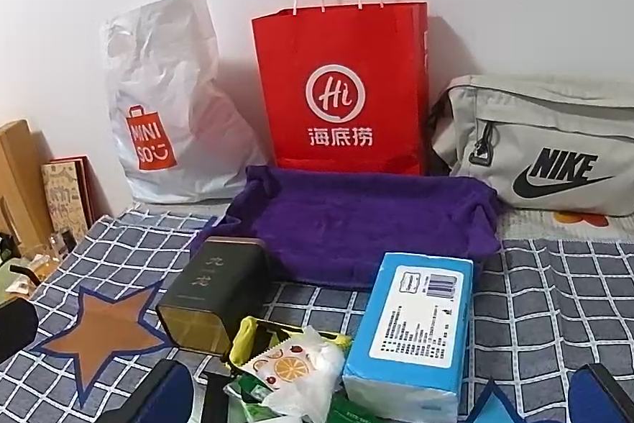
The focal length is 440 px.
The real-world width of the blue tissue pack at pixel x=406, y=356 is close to 0.089 metres.
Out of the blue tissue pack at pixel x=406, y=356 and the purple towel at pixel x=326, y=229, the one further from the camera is the purple towel.
